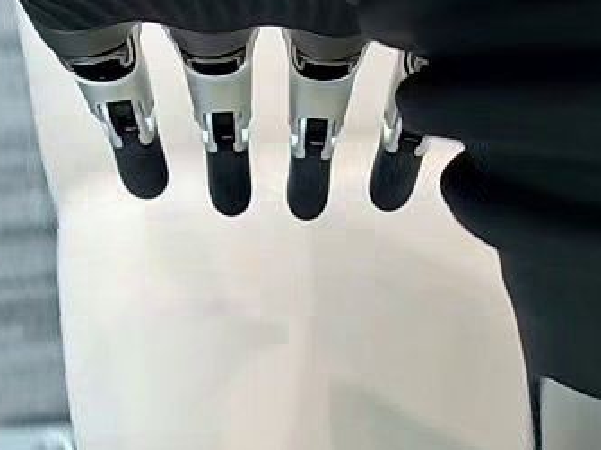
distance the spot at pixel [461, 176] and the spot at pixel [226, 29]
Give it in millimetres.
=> That's roughly 47 mm.
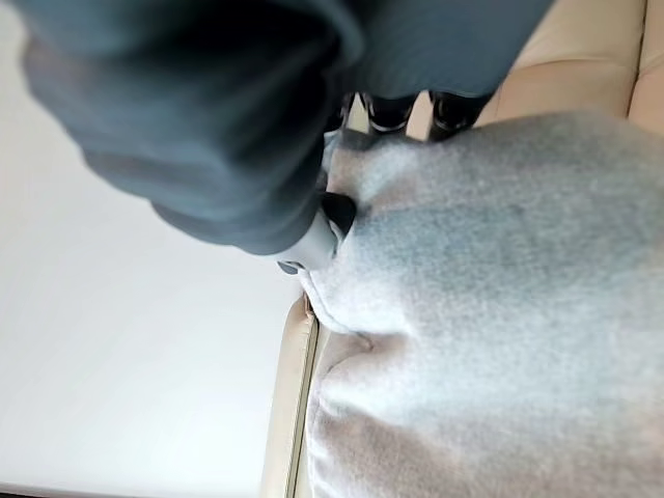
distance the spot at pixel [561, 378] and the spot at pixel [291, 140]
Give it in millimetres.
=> That's roughly 115 mm.
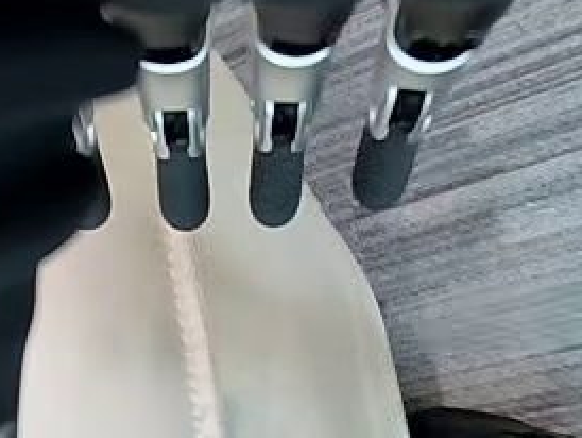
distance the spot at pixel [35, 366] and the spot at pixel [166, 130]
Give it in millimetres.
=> That's roughly 92 mm.
